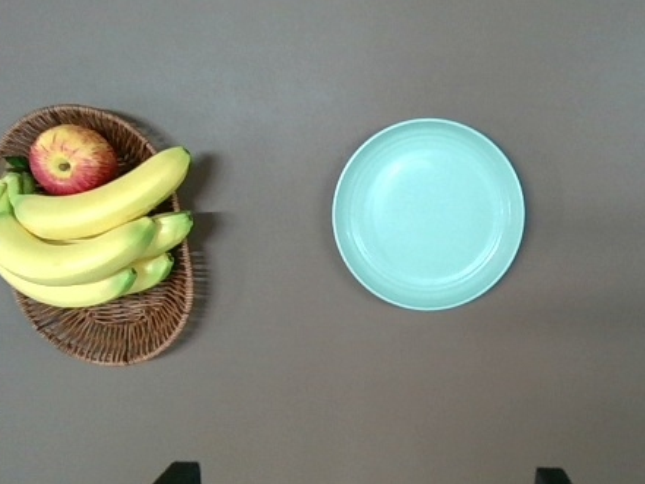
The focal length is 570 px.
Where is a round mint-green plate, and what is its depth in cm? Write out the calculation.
Pixel: (430, 212)
Endpoints: (332, 214), (524, 214)
Size in pixels = 524 − 332 = 192 px
True size ≈ 19.8 cm
Depth = focal length × true size ÷ size in pixels = 570 × 19.8 ÷ 192 = 58.8 cm
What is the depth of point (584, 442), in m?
0.67
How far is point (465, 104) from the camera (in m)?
0.58
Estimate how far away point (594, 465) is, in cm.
67.3
